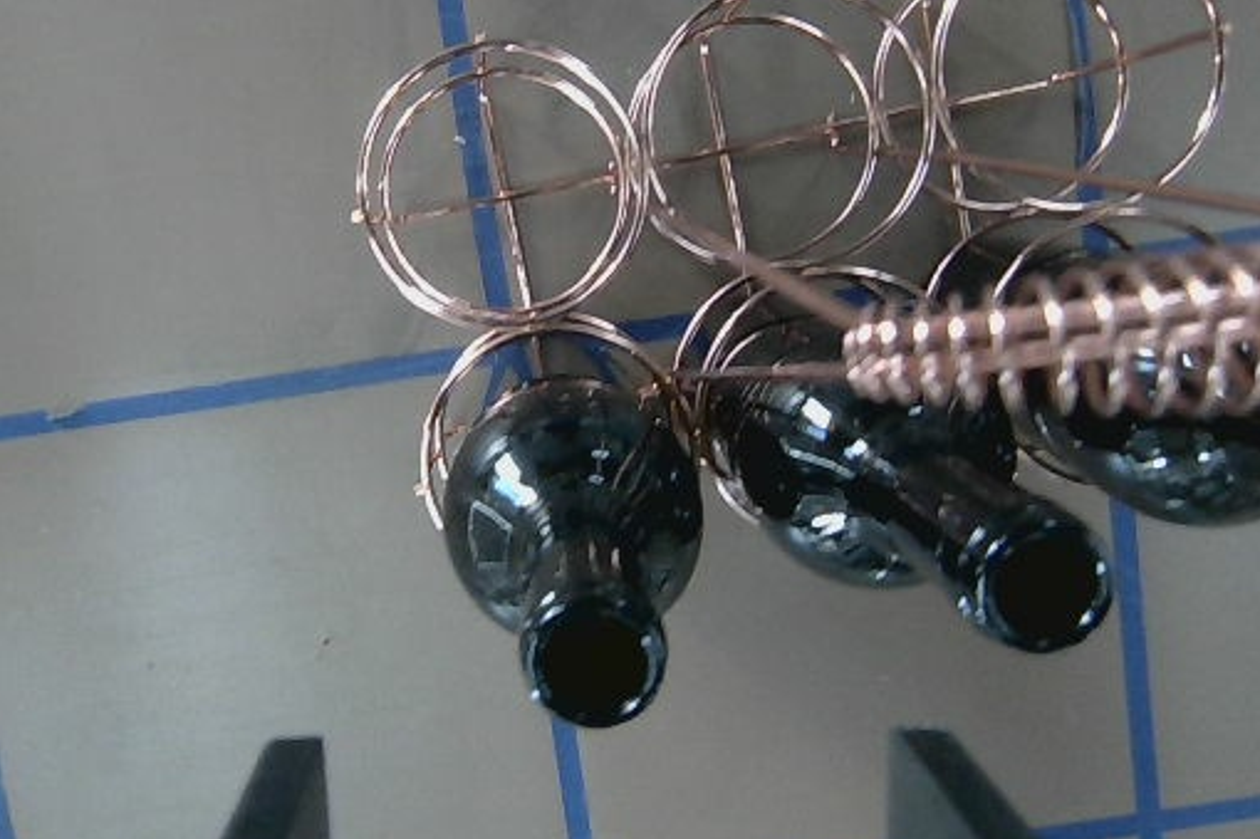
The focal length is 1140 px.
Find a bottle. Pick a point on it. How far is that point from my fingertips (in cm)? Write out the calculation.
Where the fingertips would meet: pixel (604, 776), depth ≈ 16.0 cm
Bottle: pixel (570, 503), depth ≈ 26.7 cm
Forward = object depth - fingertip depth = 26.7 - 16.0 = 10.7 cm
Right of the fingertips ≈ -0.1 cm
Down from the fingertips ≈ -2.3 cm
Total distance = √(forward² + right² + down²) = √(10.7² + (-0.1)² + (-2.3)²) = 10.9 cm
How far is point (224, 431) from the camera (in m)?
0.47
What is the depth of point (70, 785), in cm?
48.4
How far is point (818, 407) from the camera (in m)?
0.31
